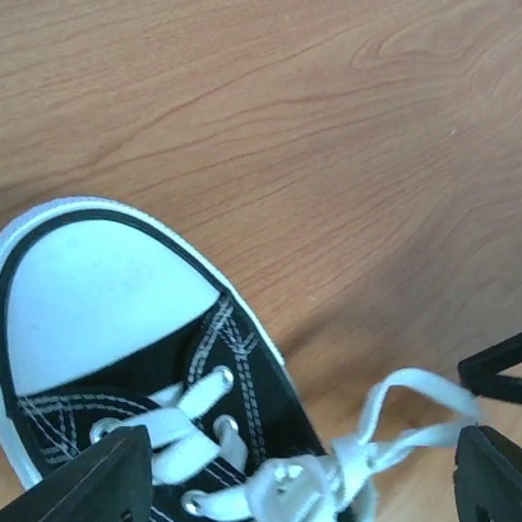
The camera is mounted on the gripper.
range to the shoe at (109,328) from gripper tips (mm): 79
